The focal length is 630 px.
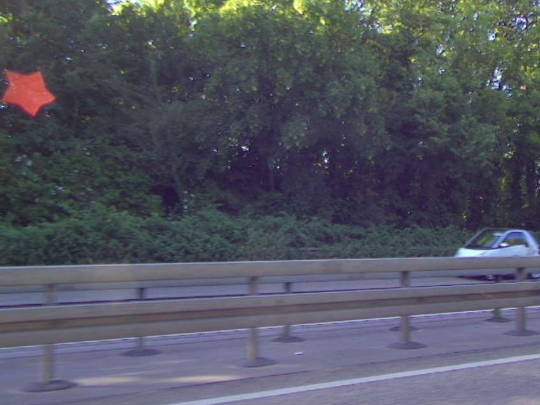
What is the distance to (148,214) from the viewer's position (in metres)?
20.5

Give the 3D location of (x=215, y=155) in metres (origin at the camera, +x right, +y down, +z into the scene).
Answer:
(-2.03, -1.70, 24.20)

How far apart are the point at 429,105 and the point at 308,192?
6.19 meters

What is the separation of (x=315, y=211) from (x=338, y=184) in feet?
8.10

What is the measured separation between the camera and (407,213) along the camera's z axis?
29207 millimetres

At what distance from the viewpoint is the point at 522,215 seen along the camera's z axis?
3276 centimetres

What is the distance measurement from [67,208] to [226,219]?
5319 millimetres

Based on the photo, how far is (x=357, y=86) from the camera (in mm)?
22384

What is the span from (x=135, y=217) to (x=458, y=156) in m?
14.4

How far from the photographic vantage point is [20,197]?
2134 centimetres

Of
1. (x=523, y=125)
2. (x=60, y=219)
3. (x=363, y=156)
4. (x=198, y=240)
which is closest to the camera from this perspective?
(x=60, y=219)

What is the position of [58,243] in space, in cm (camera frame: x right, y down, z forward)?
(-583, 111, 1801)

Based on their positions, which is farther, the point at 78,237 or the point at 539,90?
the point at 539,90

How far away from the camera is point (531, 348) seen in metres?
6.63

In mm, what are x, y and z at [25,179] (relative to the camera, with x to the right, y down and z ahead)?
(-7786, -693, 20960)

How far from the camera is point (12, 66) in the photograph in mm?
23065

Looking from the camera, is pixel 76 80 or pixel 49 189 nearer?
pixel 49 189

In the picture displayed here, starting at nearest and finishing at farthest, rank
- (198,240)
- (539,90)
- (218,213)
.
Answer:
(198,240)
(218,213)
(539,90)

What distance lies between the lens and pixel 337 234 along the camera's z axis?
2327cm

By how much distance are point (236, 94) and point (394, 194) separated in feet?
29.3

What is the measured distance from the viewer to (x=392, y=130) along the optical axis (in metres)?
27.4

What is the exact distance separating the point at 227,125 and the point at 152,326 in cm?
1841

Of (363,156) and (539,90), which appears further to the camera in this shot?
(539,90)
